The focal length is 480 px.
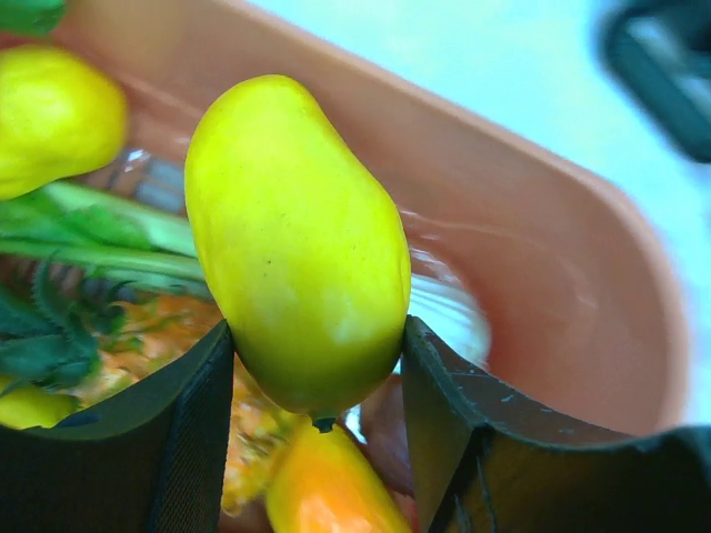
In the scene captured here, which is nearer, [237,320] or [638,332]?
[237,320]

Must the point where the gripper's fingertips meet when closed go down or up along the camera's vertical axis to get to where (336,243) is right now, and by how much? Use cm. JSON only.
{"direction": "up", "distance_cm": 2.5}

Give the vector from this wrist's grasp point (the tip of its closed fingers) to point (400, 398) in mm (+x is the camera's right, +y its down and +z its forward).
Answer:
(35, 52, 115)

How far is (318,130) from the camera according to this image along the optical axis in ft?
0.44

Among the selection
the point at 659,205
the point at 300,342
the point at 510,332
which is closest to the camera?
the point at 300,342

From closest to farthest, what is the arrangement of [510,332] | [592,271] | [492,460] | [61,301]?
[492,460]
[592,271]
[61,301]
[510,332]

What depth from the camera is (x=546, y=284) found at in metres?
0.23

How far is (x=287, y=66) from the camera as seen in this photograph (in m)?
0.18

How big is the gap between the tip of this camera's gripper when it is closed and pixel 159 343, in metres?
0.09

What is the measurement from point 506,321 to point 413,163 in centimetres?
11.5

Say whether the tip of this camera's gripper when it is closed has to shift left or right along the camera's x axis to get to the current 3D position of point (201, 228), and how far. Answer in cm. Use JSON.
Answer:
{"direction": "left", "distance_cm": 3.2}

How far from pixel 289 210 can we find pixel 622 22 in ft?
1.17

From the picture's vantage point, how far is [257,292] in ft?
0.40

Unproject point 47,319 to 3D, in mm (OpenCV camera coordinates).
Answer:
(-151, 26, 224)

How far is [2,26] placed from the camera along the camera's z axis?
199mm

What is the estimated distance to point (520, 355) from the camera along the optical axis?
0.865ft

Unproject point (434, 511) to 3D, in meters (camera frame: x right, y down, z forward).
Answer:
(0.015, 0.047, 0.092)

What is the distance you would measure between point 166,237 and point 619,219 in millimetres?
218

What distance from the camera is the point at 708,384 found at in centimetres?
36.4

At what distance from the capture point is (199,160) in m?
0.13

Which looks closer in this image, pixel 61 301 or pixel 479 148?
pixel 479 148

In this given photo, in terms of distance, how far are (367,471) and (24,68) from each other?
26.4 centimetres

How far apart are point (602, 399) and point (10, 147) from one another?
0.968 feet

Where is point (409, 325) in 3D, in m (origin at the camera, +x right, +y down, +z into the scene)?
(0.015, 0.016, 0.134)

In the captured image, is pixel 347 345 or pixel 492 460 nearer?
pixel 492 460

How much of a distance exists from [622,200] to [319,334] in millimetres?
123

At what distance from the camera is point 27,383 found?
8.52 inches
